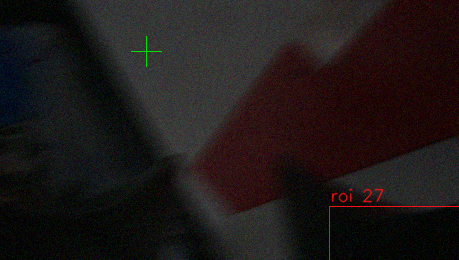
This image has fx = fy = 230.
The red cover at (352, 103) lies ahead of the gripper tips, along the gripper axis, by 64 mm.
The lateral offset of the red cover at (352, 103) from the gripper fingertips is 106 mm right.
